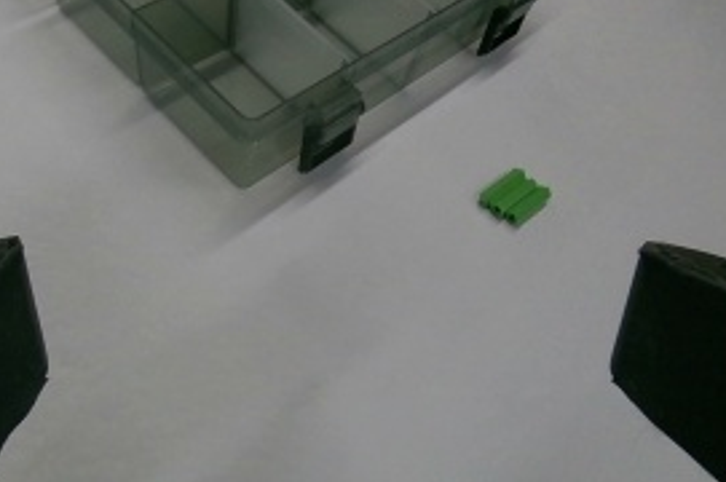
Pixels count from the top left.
Is a green block visible?

Yes.

